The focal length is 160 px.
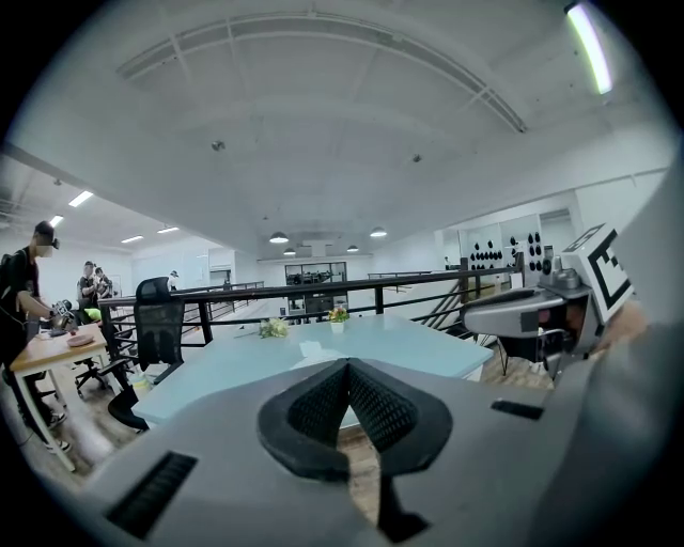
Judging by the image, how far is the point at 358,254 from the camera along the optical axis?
6.891 m

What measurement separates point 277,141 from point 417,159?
248.7cm

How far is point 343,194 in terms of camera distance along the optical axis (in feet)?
13.679

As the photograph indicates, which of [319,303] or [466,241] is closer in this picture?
[466,241]

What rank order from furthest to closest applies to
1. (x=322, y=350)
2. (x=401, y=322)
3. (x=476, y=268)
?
(x=476, y=268)
(x=401, y=322)
(x=322, y=350)

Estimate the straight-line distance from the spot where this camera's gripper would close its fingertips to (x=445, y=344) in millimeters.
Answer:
696

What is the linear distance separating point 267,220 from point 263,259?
6.675 ft

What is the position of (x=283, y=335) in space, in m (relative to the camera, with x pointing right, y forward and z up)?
(-0.328, 0.810, -0.325)

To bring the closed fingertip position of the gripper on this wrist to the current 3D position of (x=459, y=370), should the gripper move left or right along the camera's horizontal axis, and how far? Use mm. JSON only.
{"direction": "right", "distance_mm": 360}

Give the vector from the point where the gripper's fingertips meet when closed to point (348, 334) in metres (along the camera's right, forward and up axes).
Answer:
(0.015, 0.710, -0.258)

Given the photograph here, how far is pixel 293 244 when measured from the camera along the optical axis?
20.838 ft

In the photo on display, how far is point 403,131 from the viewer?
84.38 inches

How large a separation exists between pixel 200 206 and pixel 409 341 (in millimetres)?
3985

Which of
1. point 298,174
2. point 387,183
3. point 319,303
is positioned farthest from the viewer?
point 319,303

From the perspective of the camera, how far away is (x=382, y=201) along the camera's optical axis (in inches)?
177.48

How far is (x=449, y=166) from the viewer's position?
9.217ft

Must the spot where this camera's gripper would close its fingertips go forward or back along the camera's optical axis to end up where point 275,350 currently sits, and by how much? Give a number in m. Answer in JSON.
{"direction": "forward", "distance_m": 0.535}

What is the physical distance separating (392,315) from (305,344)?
776 mm

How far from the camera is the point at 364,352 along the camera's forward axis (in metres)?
0.615

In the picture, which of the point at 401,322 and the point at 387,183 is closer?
the point at 401,322

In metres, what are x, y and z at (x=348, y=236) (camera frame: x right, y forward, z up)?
(0.189, 6.811, 1.695)

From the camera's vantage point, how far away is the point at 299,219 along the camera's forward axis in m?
5.285

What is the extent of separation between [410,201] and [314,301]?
5950 mm

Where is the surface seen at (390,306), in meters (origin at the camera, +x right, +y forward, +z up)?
(0.391, 1.329, -0.257)

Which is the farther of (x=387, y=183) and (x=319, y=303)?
(x=319, y=303)

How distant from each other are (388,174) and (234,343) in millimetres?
4152

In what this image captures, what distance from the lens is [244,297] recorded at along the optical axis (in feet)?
3.422
